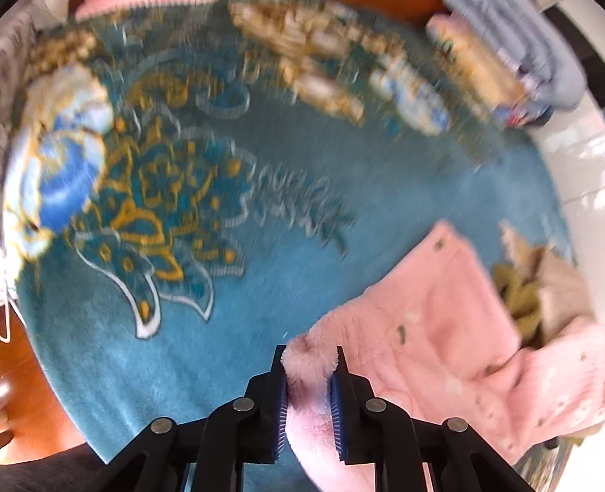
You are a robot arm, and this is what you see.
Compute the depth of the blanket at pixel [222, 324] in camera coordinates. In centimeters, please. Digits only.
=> 16.8
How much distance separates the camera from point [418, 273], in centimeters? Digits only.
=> 23.1
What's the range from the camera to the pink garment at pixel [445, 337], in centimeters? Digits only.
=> 22.8
